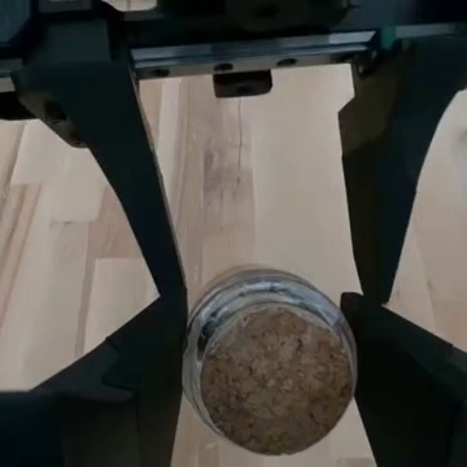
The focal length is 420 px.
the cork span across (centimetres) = 3.0
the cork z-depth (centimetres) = 8.3
